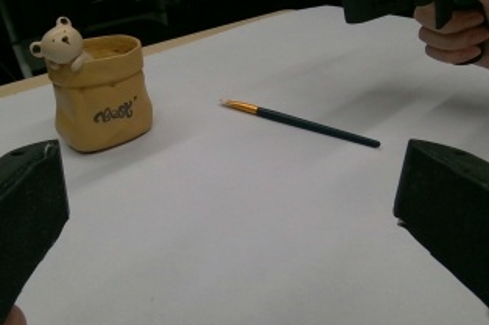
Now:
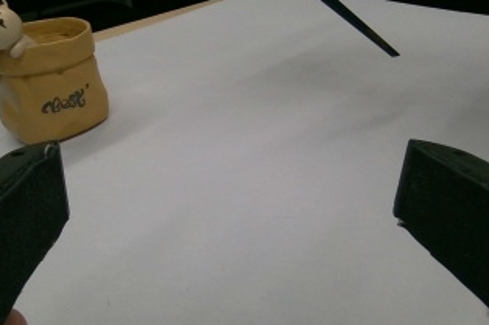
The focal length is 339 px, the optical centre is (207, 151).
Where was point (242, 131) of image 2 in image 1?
[279, 145]
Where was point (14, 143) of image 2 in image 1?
[66, 149]
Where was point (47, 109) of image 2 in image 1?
[98, 118]
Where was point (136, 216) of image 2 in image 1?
[179, 221]
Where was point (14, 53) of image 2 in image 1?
[74, 67]
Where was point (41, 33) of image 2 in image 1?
[95, 49]
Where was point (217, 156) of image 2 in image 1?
[255, 168]
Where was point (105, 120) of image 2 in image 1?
[148, 130]
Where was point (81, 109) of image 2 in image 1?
[129, 119]
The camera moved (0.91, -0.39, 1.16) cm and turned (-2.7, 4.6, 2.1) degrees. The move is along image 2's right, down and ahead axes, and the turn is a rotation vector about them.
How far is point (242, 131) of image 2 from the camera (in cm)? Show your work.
Match in image 1: (279, 145)
Lens distortion: small
With the camera's turn undone = (279, 145) rotated by (2.7, -4.6, -2.1) degrees = (251, 127)
Parallax in x = 251 - 242 = 9 px, too small to triangulate
Estimated depth ≈ 27.3 cm
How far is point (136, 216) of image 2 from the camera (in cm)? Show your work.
Match in image 1: (179, 221)
Lens distortion: small
With the camera's turn undone = (179, 221) rotated by (2.7, -4.6, -2.1) degrees = (154, 207)
Parallax in x = 154 - 136 = 18 px
Pixels from centre = 154 - 207 = -53 px
Depth = (focal length * move right - pixels from centre * move ahead) / parallax = (339 * 0.91 - (-53) * 1.16) / 18 = (308.49 - (-61.48)) / 18 = 369.97 / 18 = 20.6 cm
